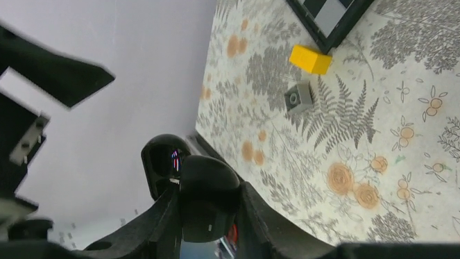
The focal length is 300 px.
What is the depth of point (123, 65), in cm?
70.7
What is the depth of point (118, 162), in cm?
80.4
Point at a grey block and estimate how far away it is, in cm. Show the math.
Position in the image: (298, 97)
Edge pixels: (294, 86), (301, 111)
Size in the image = √((301 − 294)² + (111 − 86)²) = 26 px
Physical size ≈ 3.5 cm
Distance = focal length × physical size ÷ size in the image = 300 × 3.5 ÷ 26 = 40.4 cm
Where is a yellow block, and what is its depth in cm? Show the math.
Position in the image: (312, 61)
Edge pixels: (291, 54), (328, 67)
Size in the image = √((328 − 291)² + (67 − 54)²) = 39 px
Physical size ≈ 5.2 cm
Distance = focal length × physical size ÷ size in the image = 300 × 5.2 ÷ 39 = 40.0 cm
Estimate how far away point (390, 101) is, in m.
0.310
